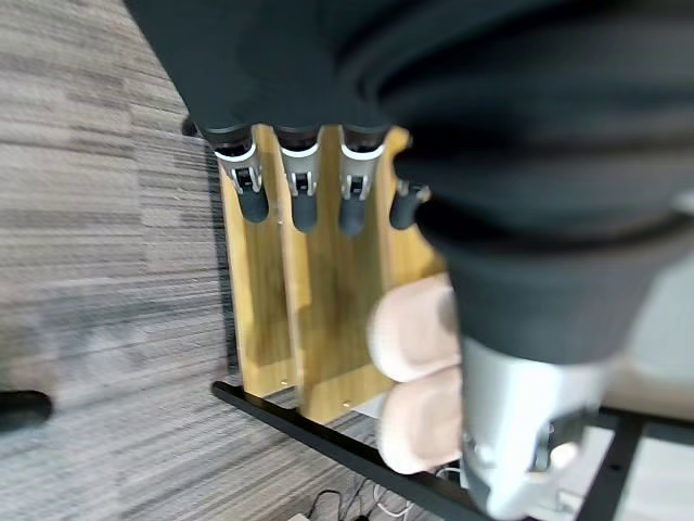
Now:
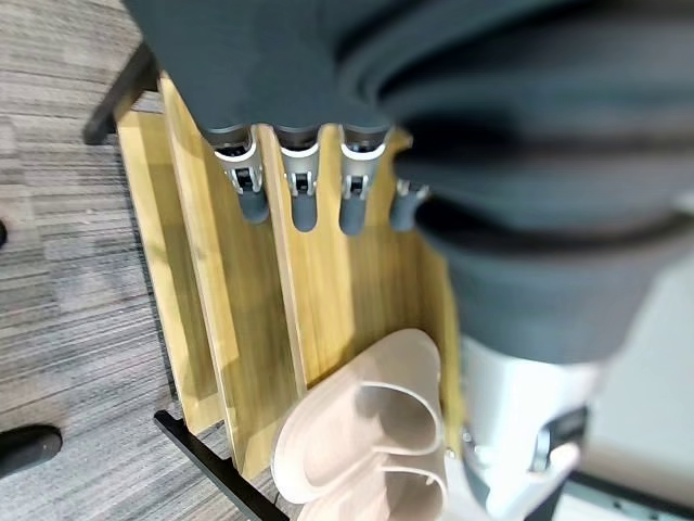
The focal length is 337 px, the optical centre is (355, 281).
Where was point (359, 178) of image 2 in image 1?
on the gripper
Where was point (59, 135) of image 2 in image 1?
[163, 124]
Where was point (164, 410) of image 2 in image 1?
[221, 381]
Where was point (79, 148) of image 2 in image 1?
[177, 137]
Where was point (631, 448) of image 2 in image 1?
out of view
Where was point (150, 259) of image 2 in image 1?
[230, 231]
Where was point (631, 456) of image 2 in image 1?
out of view
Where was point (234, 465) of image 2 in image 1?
[302, 411]
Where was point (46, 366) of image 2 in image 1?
[129, 318]
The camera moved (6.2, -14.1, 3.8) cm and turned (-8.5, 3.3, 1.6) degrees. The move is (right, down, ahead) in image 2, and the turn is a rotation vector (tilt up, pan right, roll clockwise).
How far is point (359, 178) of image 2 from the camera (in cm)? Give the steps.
Match in image 1: it moves with the camera, so can't triangulate
Depth by eye ~ 14.7 cm
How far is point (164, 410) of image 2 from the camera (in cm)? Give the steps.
Match in image 1: (221, 381)
Lens distortion: small
Without the rotation = (221, 381) rotated by (8.5, -3.3, -1.6) degrees = (205, 334)
Disparity in y = 334 - 410 = -76 px
Pixels from centre = 334 - 281 = 53 px
Depth = (focal length * move down - pixels from centre * move ahead) / disparity = (337 * (-14.1) - 53 * 3.8) / (-76) = (-4751.7 - 201.4) / (-76) = -4953.1 / (-76) = 65.2 cm
